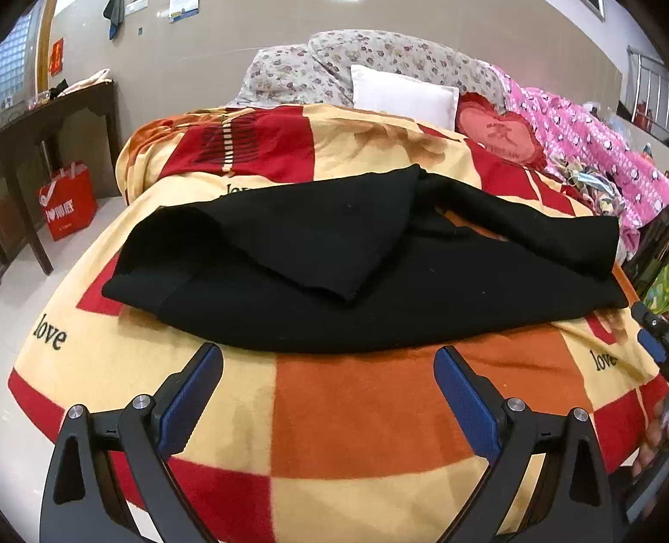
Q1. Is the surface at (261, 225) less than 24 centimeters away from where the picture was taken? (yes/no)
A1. yes

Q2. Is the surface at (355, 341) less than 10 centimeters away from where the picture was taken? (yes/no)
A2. no

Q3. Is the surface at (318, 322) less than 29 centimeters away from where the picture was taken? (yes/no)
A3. yes

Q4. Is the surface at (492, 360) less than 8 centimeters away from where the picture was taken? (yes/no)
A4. no

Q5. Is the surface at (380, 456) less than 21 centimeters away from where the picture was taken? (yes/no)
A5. yes

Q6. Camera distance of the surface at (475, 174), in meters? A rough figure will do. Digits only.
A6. 0.33

